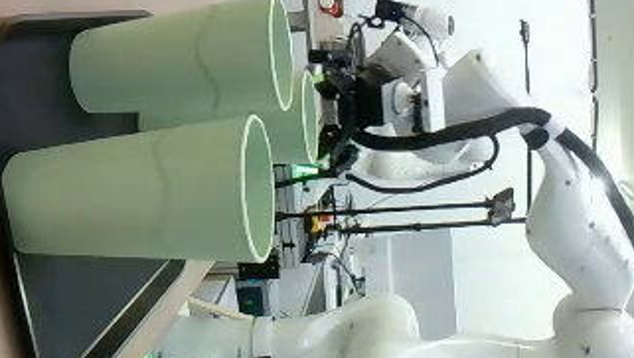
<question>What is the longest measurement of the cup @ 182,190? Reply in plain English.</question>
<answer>The longest visible dimension of the cup @ 182,190 is 170 mm.</answer>
